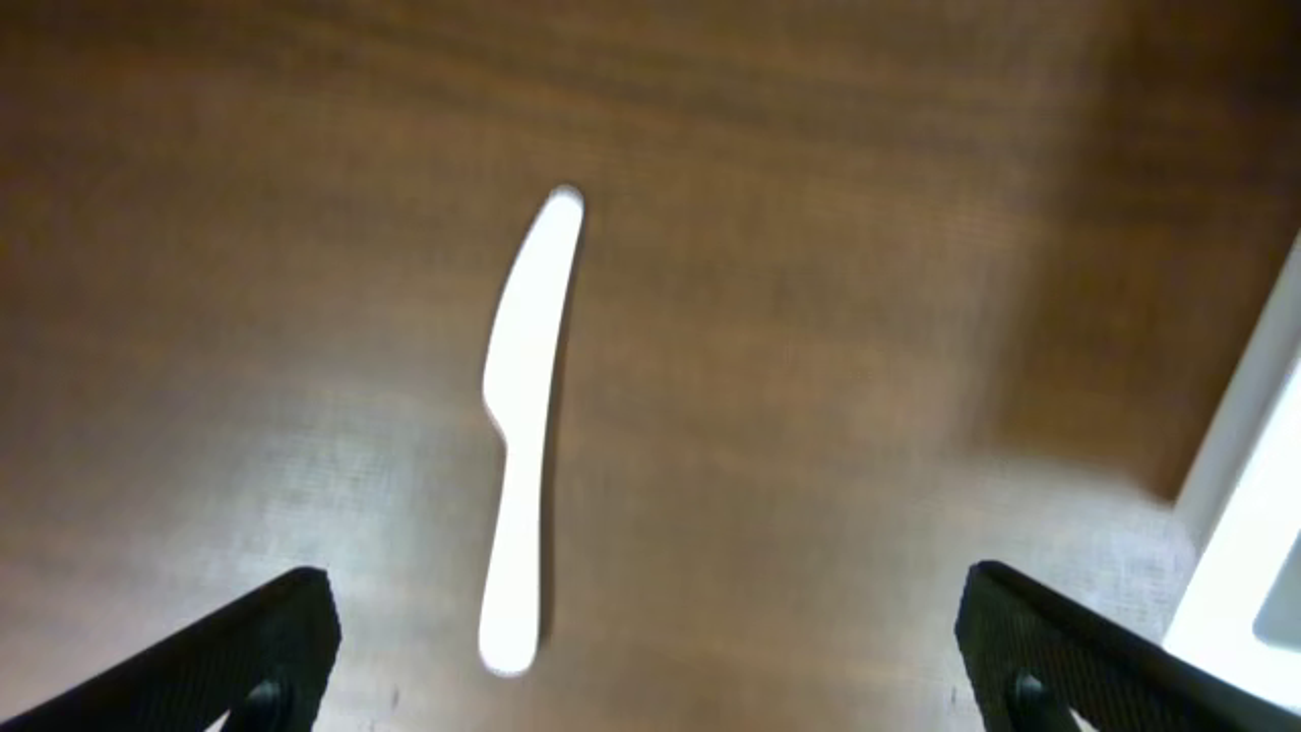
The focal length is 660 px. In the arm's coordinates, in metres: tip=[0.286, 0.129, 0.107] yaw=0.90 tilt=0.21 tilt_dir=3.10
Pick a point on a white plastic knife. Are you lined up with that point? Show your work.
White plastic knife: at (531, 308)
Where the gripper would land: (696, 369)
Gap right in the picture ≈ -0.051 m
Gap up in the picture ≈ 0.018 m
Picture right, in the arm's axes = (cos(yaw), sin(yaw)) = (cos(0.90), sin(0.90)) = (0.622, 0.783)
Picture up, in the arm's axes = (-sin(yaw), cos(yaw)) = (-0.783, 0.622)
Move = gap right × picture right + gap up × picture up = -0.051 × (0.622, 0.783) + 0.018 × (-0.783, 0.622) = (-0.046, -0.029) m
Target = tip + move = (0.286, 0.129) + (-0.046, -0.029) = (0.240, 0.100) m
Distance to move = √((-0.046)² + (-0.029)²) = 0.054 m
Lined up (within 0.02 m)? 0.054 ≥ 0.02, so no
